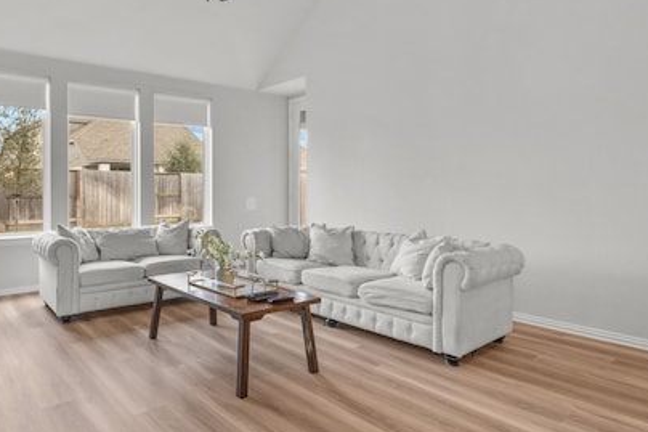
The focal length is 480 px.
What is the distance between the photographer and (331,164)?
649 cm

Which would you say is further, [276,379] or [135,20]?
[135,20]

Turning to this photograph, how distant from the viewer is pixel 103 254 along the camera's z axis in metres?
4.91

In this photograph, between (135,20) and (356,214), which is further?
(356,214)

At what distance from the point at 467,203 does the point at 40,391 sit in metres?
4.18

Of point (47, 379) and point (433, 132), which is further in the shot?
point (433, 132)

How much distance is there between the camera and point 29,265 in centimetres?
524

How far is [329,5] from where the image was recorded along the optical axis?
626 centimetres

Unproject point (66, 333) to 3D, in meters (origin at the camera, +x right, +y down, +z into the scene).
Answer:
(-2.24, 1.01, 4.00)

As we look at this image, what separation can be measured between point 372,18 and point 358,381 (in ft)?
14.3

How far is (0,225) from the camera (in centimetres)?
506

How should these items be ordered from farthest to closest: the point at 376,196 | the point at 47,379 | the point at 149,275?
the point at 376,196, the point at 149,275, the point at 47,379

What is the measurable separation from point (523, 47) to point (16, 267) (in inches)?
230

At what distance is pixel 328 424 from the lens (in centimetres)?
274

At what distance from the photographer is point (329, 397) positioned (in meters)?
3.08

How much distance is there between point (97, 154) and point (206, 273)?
2.73m

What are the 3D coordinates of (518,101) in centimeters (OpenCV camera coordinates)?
(184, -111, 477)

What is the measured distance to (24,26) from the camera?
4.59 metres

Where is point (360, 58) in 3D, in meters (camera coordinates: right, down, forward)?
(0.44, -2.02, 6.03)

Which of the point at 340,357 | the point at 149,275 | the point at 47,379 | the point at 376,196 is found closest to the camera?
the point at 47,379

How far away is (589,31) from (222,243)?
3630mm

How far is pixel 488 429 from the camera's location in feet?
9.23

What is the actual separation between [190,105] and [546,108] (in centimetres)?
452
